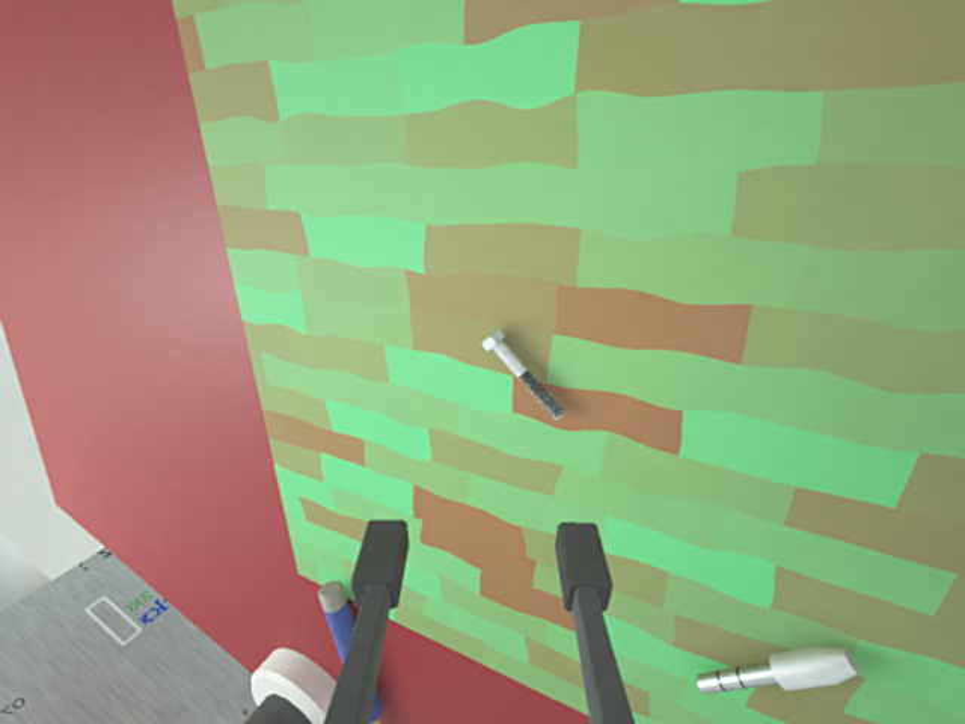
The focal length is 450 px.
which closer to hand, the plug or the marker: The plug.
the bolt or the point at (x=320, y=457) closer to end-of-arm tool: The bolt.
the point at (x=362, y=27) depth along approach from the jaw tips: 3.8 inches.
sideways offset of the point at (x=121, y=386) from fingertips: Left by 9.6 inches.
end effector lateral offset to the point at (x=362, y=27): Left by 1.5 inches.
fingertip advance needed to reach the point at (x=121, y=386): 6.9 inches.
